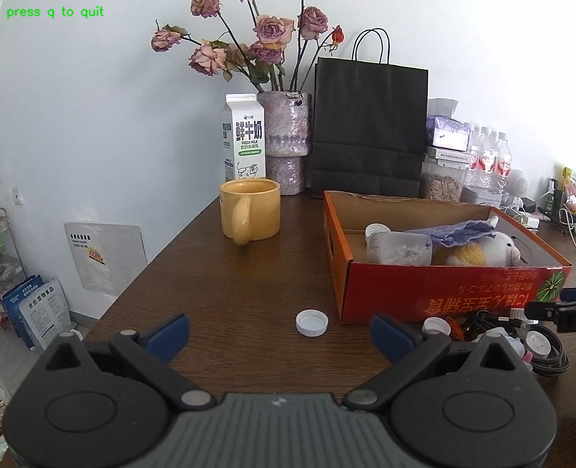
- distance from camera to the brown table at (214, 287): 31.6 centimeters
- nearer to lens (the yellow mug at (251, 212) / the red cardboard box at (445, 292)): the red cardboard box
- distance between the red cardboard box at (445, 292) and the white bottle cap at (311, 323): 13.2 centimeters
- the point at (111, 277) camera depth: 96.5 centimeters
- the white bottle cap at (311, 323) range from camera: 25.2 centimeters
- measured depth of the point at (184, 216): 82.9 centimeters
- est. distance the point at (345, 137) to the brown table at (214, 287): 44.0 centimeters
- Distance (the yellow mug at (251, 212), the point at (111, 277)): 88.0 centimeters
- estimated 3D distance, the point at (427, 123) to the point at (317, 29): 30.6 centimeters
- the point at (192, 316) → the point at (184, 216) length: 61.7 centimeters
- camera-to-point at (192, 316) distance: 26.9 centimeters
